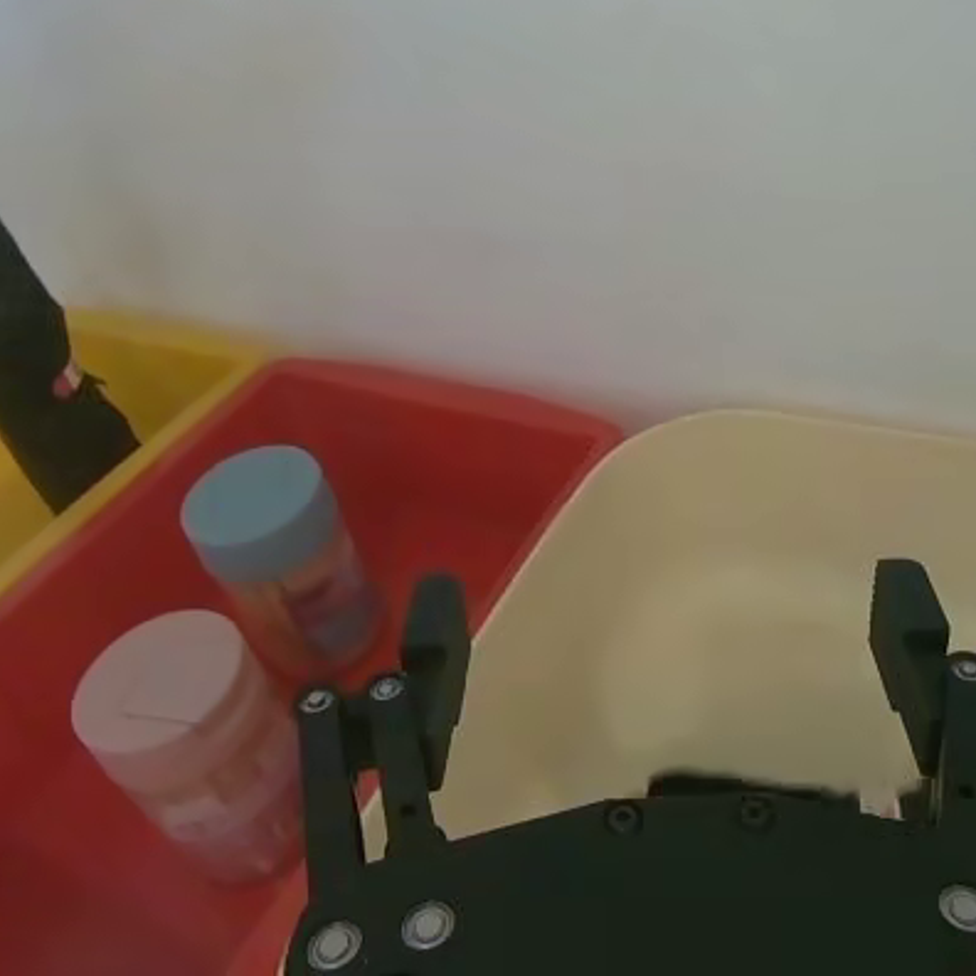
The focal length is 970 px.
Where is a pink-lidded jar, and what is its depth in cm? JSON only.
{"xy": [176, 715], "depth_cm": 26.3}
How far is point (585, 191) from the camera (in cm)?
34.4
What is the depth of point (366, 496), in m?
0.426
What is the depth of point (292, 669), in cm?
35.5
